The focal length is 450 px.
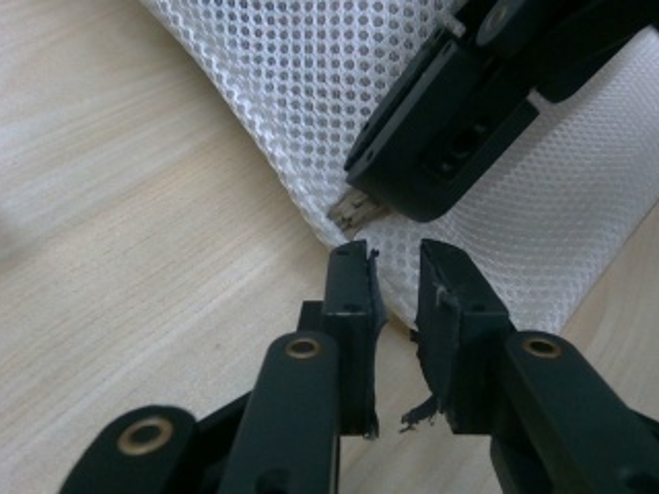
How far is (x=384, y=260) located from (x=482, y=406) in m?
0.046

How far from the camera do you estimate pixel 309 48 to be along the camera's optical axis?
12.9 cm

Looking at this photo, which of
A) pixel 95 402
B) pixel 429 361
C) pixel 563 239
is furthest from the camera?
pixel 563 239

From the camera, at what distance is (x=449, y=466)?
0.113 m

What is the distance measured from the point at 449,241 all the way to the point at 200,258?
0.075 meters

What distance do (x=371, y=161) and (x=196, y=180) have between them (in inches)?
2.96

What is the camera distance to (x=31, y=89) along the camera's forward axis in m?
0.164

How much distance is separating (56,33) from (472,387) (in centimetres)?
20.1

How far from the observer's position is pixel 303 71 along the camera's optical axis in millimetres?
131

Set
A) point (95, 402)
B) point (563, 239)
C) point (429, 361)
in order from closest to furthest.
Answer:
1. point (429, 361)
2. point (95, 402)
3. point (563, 239)

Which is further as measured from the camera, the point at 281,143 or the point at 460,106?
the point at 281,143

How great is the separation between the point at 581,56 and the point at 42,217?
0.477 ft

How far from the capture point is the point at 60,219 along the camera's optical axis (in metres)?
0.138

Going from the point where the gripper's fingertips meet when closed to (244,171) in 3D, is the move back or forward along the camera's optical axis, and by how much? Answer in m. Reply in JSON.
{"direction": "forward", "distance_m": 0.043}

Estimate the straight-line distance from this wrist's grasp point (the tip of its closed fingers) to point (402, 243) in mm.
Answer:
9

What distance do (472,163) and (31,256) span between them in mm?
122

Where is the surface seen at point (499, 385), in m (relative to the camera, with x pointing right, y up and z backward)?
(0.026, -0.021, -0.067)

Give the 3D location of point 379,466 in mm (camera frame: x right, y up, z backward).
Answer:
(13, -55, -111)

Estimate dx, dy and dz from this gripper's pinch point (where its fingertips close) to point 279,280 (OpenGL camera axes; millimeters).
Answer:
(-32, -3, -23)

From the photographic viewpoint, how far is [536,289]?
0.442 ft

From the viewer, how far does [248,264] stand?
0.137 m

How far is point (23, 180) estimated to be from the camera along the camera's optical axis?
144 millimetres

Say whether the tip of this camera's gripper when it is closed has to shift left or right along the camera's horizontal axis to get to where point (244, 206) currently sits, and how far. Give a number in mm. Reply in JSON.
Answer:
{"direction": "left", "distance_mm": 45}

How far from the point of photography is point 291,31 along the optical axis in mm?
131

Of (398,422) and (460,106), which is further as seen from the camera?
(398,422)

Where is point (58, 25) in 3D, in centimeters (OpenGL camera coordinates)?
(-10.7, 8.8, -18.4)
